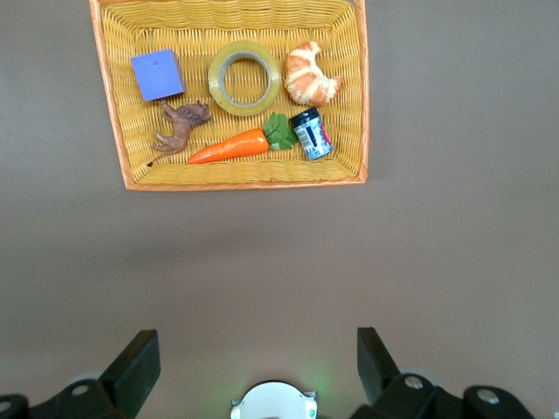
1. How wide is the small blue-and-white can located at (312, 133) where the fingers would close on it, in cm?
4.3
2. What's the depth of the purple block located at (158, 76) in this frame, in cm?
50.0
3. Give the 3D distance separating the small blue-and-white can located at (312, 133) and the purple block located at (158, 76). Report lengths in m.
0.248
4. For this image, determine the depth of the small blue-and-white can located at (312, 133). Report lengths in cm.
54.1
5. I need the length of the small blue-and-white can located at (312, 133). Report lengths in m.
0.078
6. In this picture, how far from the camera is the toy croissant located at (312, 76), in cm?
52.6
